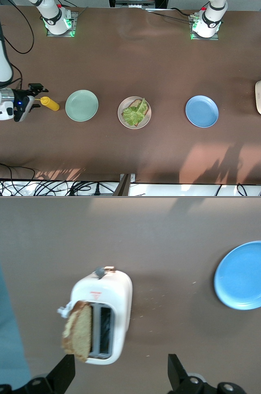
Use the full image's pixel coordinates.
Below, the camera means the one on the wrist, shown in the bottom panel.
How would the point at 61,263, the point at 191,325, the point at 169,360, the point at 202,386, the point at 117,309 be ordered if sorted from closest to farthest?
the point at 202,386, the point at 169,360, the point at 117,309, the point at 61,263, the point at 191,325

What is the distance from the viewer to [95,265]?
491 millimetres

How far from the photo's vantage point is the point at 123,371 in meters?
0.60

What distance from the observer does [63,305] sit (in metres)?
0.54

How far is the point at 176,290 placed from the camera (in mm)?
499

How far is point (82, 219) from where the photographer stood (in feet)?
1.50

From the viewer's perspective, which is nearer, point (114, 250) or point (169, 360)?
point (169, 360)

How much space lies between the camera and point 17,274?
0.51m

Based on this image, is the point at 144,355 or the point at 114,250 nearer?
the point at 114,250

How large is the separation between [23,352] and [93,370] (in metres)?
0.28

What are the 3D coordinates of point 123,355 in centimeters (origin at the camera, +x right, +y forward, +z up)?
(-3.3, 58.1, -21.4)

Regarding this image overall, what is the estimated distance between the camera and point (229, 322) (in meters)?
0.52

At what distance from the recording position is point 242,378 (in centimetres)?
58.0

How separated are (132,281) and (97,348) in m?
0.22

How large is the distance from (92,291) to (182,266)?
288 millimetres

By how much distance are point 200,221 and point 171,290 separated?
20.9 centimetres

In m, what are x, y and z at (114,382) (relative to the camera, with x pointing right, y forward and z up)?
(-0.069, 0.621, -0.334)
